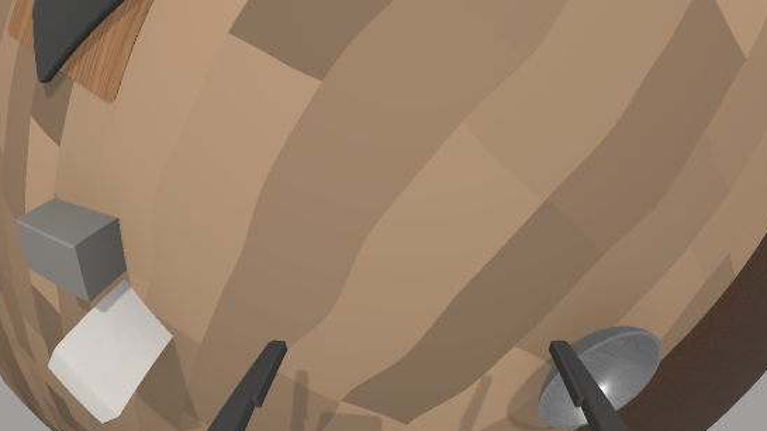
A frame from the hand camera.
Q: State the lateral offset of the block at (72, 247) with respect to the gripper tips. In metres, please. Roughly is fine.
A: 0.18 metres left, approximately.
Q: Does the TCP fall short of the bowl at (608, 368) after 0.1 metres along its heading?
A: no
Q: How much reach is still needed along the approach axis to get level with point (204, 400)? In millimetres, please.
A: 42 millimetres ahead.
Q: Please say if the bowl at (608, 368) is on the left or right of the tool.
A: My answer: right.
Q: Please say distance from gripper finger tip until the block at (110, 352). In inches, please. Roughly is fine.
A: The block at (110, 352) is 7 inches away.
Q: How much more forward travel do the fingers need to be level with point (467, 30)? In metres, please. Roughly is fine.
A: Close to 0.04 metres.
